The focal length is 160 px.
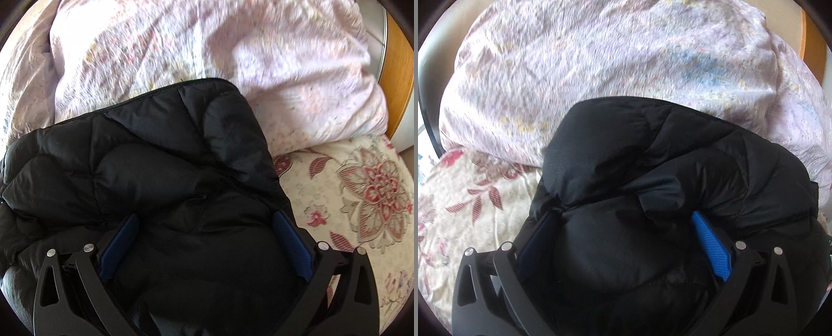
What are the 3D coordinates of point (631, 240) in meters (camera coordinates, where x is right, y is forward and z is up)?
(0.004, 0.077, -0.037)

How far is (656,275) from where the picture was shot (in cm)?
6.4

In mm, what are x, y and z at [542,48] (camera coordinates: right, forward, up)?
(-99, 132, 146)

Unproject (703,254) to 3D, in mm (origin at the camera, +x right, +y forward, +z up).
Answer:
(46, 75, -50)

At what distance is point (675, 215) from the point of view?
0.308 ft

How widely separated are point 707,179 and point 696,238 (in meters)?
0.039

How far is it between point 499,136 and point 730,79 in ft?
0.904

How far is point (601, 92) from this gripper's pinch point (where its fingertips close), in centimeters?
11.1

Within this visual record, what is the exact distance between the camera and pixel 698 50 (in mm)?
116

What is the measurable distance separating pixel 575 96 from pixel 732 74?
6.73 inches

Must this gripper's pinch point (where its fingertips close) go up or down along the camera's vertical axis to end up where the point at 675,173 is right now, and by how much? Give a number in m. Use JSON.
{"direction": "up", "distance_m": 0.032}

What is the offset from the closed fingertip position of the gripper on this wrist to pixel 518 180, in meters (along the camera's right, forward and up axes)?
(-0.126, 0.029, 0.021)

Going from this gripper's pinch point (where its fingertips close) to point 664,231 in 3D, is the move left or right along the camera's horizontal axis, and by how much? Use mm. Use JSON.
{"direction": "right", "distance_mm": 25}

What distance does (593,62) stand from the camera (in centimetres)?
13.3

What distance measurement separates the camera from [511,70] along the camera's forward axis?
13.4 cm

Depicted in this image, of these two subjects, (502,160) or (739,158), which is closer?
(739,158)

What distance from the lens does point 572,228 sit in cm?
8.9

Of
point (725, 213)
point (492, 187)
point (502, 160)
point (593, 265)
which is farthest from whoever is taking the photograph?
point (502, 160)

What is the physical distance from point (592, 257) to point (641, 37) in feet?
0.626

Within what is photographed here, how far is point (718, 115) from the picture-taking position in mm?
124

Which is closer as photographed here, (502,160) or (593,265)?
(593,265)

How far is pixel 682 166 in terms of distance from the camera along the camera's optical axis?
8.8 centimetres

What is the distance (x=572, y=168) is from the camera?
91mm

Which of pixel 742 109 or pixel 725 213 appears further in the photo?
pixel 742 109

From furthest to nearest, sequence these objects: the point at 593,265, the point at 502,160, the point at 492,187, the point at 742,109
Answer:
the point at 502,160 > the point at 492,187 > the point at 742,109 > the point at 593,265

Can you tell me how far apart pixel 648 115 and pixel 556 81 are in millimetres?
114

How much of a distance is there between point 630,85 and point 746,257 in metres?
0.159
